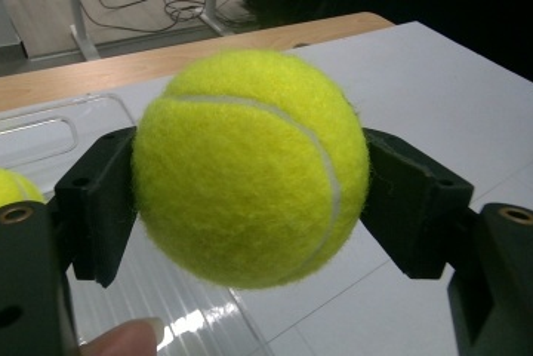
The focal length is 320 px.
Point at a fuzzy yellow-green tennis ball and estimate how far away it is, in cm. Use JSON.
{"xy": [252, 156], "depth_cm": 7.7}
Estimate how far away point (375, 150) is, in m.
0.097
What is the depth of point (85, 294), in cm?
20.8
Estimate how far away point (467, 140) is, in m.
0.372
